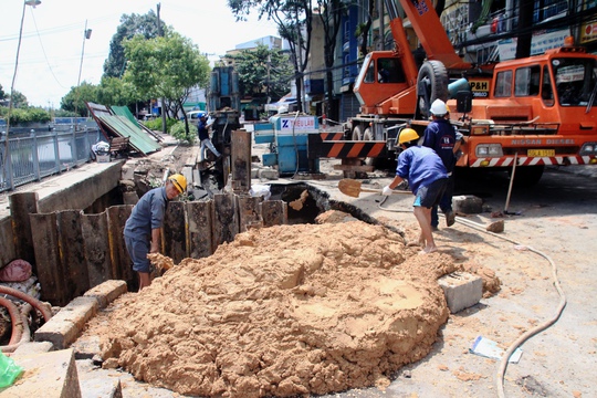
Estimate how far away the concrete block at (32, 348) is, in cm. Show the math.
Edge pixels: (13, 352), (53, 347)
True size ≈ 27.5 cm
Size in pixels = √((53 − 13)² + (352 − 347)²) = 40 px
Focal length ≈ 470 px
Distance from the camera = focal length × true size / size in pixels = 470 × 27.5 / 40 = 323.1 cm
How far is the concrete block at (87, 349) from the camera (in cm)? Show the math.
Edge pixels: (70, 347), (99, 347)
True size ≈ 21.5 cm
Size in pixels = 99 − 70 = 29 px
Distance from the camera = focal length × true size / size in pixels = 470 × 21.5 / 29 = 348.4 cm
